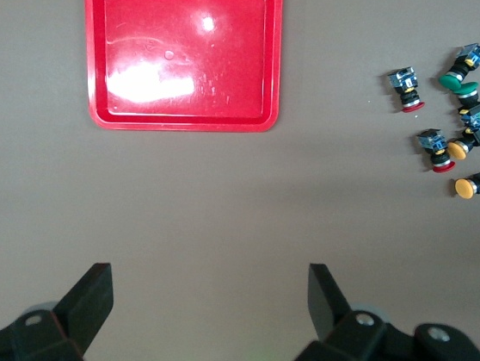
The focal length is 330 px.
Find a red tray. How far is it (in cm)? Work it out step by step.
Position in the image: (183, 46)
Edge pixels: (87, 49), (279, 53)
Span in pixels = √((279 − 87)² + (53 − 49)²) = 192 px
Actual span ≈ 33.2 cm
Distance = focal length × actual span ÷ span in pixels = 330 × 33.2 ÷ 192 = 57.1 cm
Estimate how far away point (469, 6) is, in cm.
60.0
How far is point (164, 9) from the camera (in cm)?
58.7
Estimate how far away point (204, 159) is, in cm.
63.0
